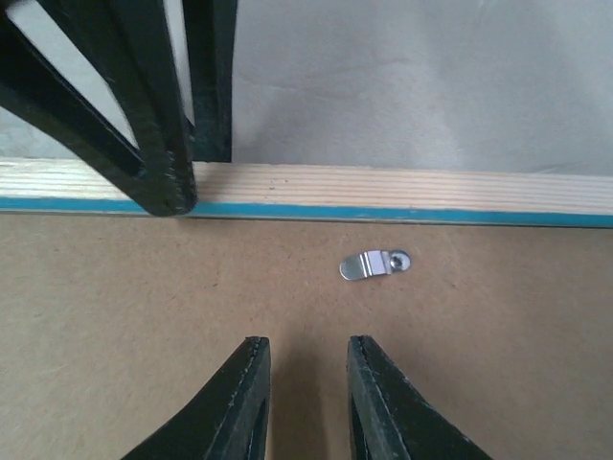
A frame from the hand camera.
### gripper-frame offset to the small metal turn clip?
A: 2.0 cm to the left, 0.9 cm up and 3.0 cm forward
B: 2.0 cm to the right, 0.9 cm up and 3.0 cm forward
B

